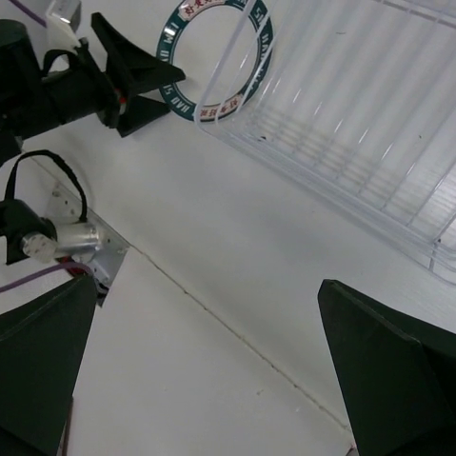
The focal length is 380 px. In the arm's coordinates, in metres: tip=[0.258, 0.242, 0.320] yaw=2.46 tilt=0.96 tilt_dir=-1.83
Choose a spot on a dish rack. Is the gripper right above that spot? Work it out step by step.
Dish rack: pixel (347, 143)
Spot straight below the gripper: (350, 247)
Error right in the picture ≈ -0.002 m
Error up in the picture ≈ 0.122 m
Picture right, in the arm's axes = (cos(yaw), sin(yaw)) = (cos(2.46), sin(2.46)) = (-0.777, 0.630)
Picture up, in the arm's axes = (-sin(yaw), cos(yaw)) = (-0.630, -0.777)
Move = error right × picture right + error up × picture up = -0.002 × (-0.777, 0.630) + 0.122 × (-0.630, -0.777) = (-0.075, -0.096) m
Target = tip + move = (0.258, 0.242) + (-0.075, -0.096) = (0.183, 0.146) m
Distance to move = √((-0.075)² + (-0.096)²) = 0.122 m
Lined up (within 0.02 m)? 0.122 ≥ 0.02, so no
